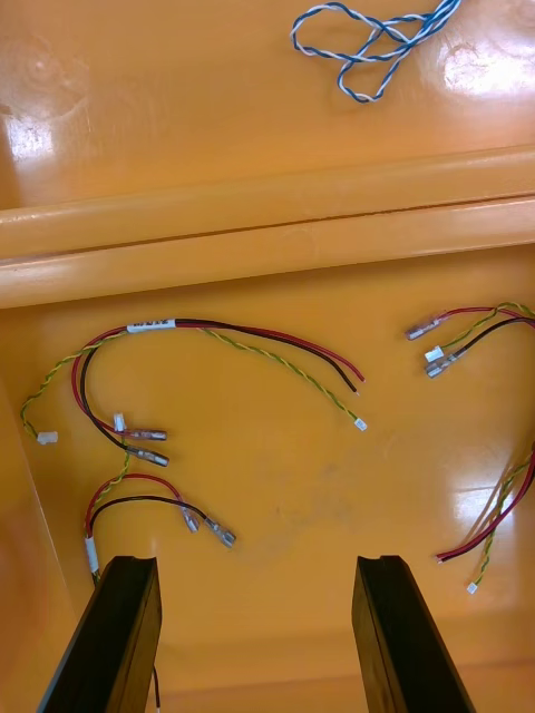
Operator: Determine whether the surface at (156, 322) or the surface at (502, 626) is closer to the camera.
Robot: The surface at (156, 322).
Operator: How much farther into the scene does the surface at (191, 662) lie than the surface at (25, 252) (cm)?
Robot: Approximately 13.5 centimeters.
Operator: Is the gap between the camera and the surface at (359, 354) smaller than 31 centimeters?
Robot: Yes.
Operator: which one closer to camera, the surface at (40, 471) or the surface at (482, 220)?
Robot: The surface at (482, 220).
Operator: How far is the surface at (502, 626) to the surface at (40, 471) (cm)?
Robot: Approximately 29.5 centimeters.
